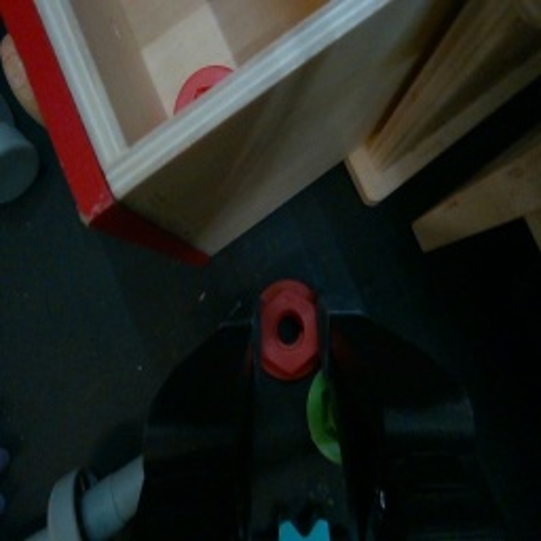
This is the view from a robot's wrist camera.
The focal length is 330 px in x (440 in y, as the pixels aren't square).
Question: i need the depth for point x=282, y=267
I need it in centimeters. Just the number.
Answer: 15.8

Question: Is point x=56, y=366 nearer than 8.3 cm to the camera or not? Write 1 for yes and 0 for no.
Answer: 0

Question: Please estimate how far the red-fronted wooden box at pixel x=96, y=180 lies from point x=372, y=235. I need it in centimeters. Just the number. Write can't see it for anything that's not in the picture.
Answer: 12.9

